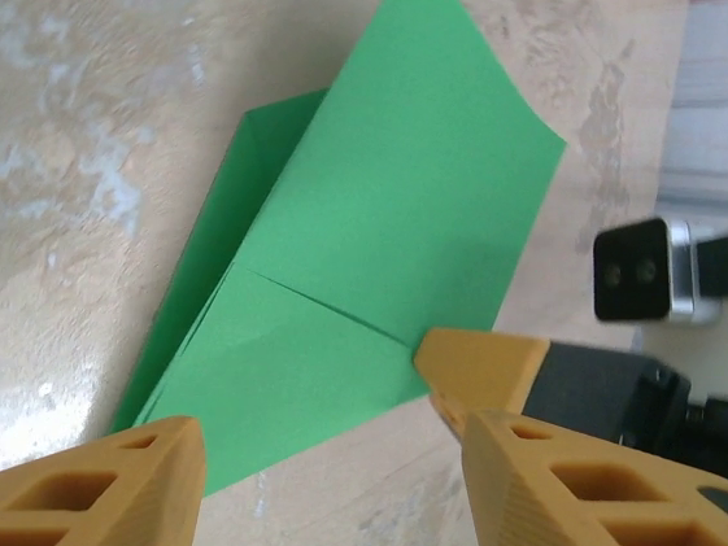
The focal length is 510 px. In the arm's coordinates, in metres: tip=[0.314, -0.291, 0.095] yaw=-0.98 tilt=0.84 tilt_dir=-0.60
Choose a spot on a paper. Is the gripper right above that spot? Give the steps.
Paper: at (395, 200)
Where the gripper would land: (138, 333)
Gap right in the image ≈ 0.070 m
Gap up in the image ≈ 0.038 m
Image right, in the arm's axes = (cos(yaw), sin(yaw)) = (cos(-0.98), sin(-0.98)) = (0.557, -0.830)
Image up, in the arm's axes = (-sin(yaw), cos(yaw)) = (0.830, 0.557)
Move = gap right · image right + gap up · image up = 0.070 · (0.557, -0.830) + 0.038 · (0.830, 0.557) = (0.071, -0.037) m
New position = tip + move = (0.314, -0.291) + (0.071, -0.037) = (0.385, -0.328) m
Distance to move = √(0.071² + (-0.037)²) = 0.080 m
Lined up (within 0.02 m)? 0.080 ≥ 0.02, so no
